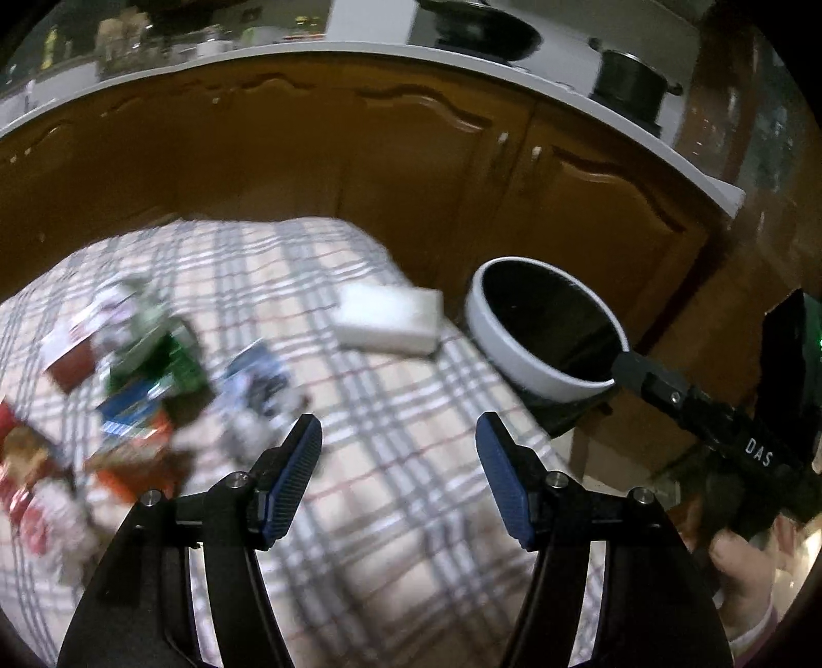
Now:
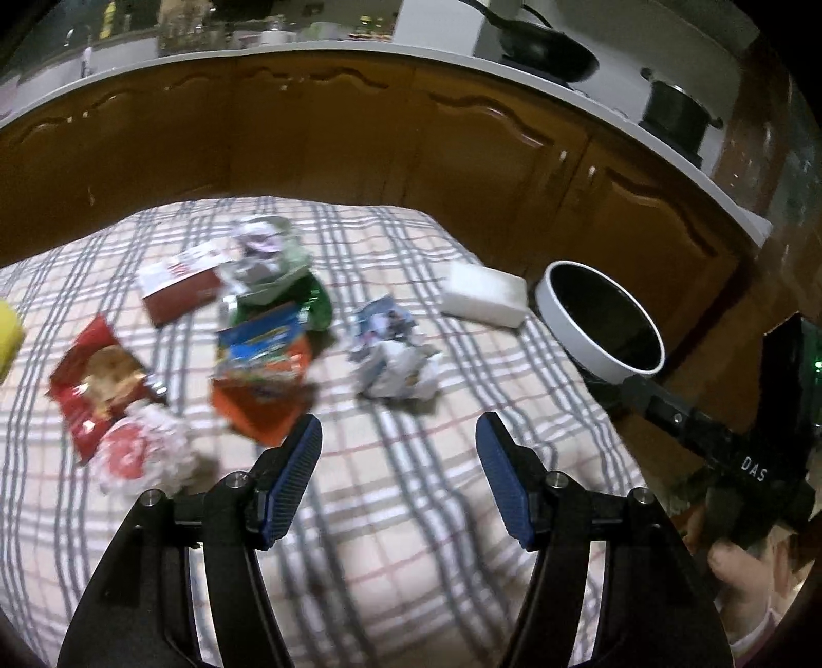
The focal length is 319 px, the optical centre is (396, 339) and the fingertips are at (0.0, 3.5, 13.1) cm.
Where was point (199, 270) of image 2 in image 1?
[89, 332]
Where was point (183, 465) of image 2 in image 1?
[79, 541]
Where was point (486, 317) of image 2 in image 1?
[392, 345]
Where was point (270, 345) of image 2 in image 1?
[136, 417]
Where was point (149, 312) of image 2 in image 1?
[56, 379]
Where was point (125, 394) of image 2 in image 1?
[34, 472]
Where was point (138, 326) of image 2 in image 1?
[52, 393]
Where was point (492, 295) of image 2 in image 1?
[395, 319]
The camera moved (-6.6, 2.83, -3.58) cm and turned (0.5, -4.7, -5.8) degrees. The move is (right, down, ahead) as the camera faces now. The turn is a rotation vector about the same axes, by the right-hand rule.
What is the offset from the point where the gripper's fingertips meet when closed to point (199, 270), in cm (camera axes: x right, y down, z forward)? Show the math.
Same point in image 1: (89, 332)
Lens distortion: too large to triangulate
Depth by eye: about 21.6 cm
Right of the camera: about -15.7 cm
Down from the camera: about -5.5 cm
From the fingertips = (right, down, depth) - fingertips = (-15.7, -5.5, 21.6) - (0.0, 3.5, 13.1) = (-15.7, -9.0, 8.5) cm
Between the fingers? no
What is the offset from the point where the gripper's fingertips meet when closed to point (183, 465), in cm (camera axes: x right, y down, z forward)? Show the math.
Same point in image 1: (79, 541)
Lens distortion: too large to triangulate
Depth by eye: about 12.1 cm
Right of the camera: about -10.4 cm
Down from the camera: about 6.2 cm
From the fingertips = (right, down, depth) - fingertips = (-10.4, 6.2, 12.1) - (0.0, 3.5, 13.1) = (-10.4, 2.7, -1.0) cm
Between the fingers? no
